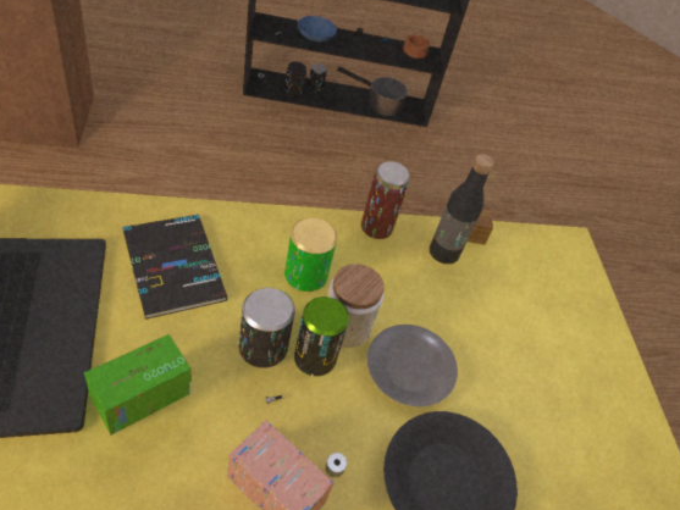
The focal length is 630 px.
Q1. How far into the scene is the can located at (310, 254), counting from the camera?
a. 366.4 cm
b. 98.7 cm
c. 190.1 cm
A1. b.

Q2. Okay, the box located at (278, 478) versus pixel (526, 187): which one's closer to the camera?
a. the box located at (278, 478)
b. pixel (526, 187)
A2. a.

Q3. Pixel (648, 264) — depth?
a. 138.6 cm
b. 255.3 cm
c. 470.2 cm
A3. b.

Q4. Which is nearer in depth, the jar located at (385, 200) or pixel (269, 104)?
a. the jar located at (385, 200)
b. pixel (269, 104)
A4. a.

Q5. what depth is the gear located at (335, 461) at
a. 61.8 cm
b. 88.1 cm
A5. b.

